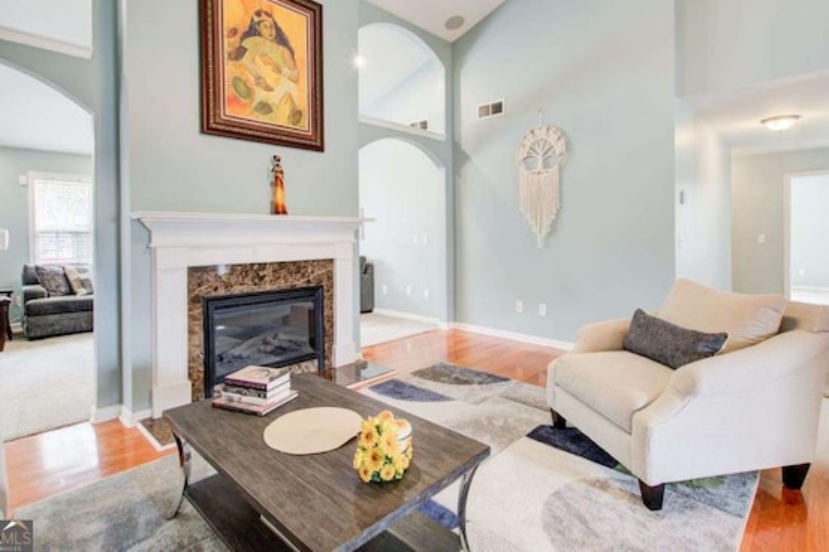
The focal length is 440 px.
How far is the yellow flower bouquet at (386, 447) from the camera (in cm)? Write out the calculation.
Edge pixels: (383, 410), (382, 483)
True span ≈ 22.5 cm
Apparent span = √((383 - 382)² + (483 - 410)²) = 73 px
Depth = focal length · true span / apparent span = 440 · 22.5 / 73 = 135.6 cm
